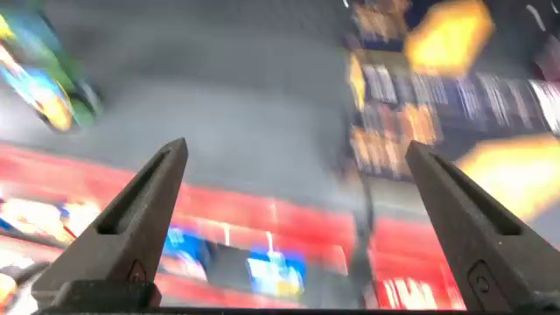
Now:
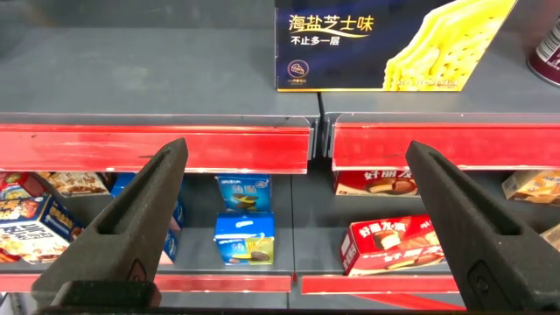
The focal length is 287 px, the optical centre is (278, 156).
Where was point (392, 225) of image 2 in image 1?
[419, 288]
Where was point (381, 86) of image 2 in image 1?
hidden
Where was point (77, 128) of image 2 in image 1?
hidden
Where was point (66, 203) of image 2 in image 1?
hidden
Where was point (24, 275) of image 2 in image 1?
hidden
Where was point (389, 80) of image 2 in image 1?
hidden
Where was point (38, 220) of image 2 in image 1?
hidden
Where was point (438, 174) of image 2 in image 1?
on the gripper
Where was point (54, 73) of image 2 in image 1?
[148, 127]
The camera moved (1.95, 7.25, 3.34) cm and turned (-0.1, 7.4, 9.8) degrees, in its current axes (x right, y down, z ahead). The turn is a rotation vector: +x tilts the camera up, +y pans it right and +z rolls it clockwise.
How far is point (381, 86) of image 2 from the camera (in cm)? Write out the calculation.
In image 1: hidden, so can't triangulate
Depth ≈ 24.4 cm
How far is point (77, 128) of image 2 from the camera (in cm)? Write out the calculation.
In image 1: hidden, so can't triangulate
Depth ≈ 22.6 cm
